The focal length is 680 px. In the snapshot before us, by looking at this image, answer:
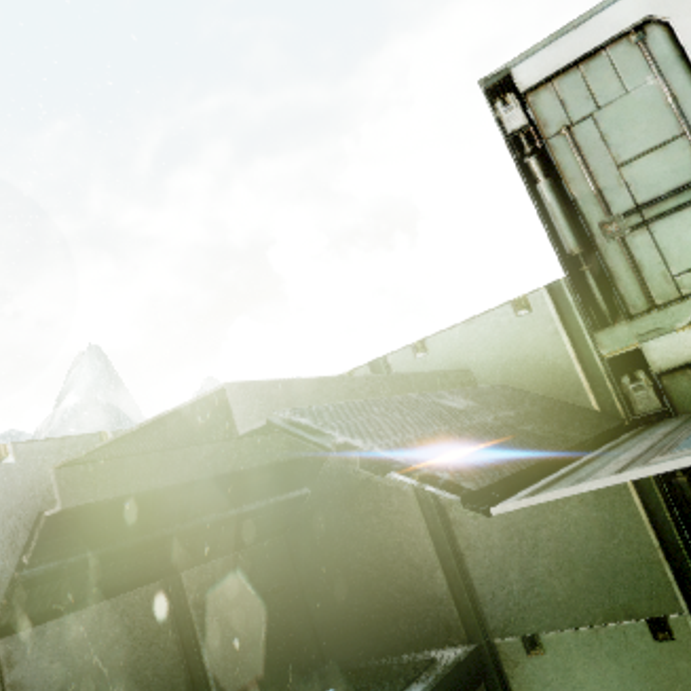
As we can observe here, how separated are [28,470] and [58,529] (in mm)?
1027

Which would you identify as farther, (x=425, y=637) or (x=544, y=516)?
(x=425, y=637)

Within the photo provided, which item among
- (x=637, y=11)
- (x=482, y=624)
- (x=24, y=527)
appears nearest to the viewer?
(x=24, y=527)

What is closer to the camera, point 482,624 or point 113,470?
point 113,470

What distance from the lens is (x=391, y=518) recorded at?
6.69 meters

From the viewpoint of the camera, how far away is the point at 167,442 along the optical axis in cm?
450

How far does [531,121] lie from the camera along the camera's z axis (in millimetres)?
6124

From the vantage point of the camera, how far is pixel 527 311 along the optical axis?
20.0ft

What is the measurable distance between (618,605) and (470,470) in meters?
3.52

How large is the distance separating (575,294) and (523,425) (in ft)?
6.45

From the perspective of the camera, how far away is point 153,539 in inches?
204

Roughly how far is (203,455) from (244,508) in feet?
4.09

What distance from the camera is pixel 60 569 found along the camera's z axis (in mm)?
4407

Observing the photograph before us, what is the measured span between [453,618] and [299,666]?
1.62 m

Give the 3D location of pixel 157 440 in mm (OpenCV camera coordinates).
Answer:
(-1241, 622, 4262)

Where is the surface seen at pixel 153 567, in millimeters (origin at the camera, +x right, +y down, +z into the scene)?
(-1623, 1849, 5462)

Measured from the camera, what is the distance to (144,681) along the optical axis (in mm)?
5179

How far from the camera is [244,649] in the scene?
6184 mm

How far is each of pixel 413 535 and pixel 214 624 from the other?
2018mm

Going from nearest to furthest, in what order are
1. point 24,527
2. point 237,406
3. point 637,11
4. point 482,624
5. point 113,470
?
point 237,406, point 113,470, point 24,527, point 637,11, point 482,624

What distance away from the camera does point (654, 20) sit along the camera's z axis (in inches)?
223

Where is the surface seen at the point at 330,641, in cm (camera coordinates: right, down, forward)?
(-20, 304, 701)

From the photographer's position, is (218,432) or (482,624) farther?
(482,624)
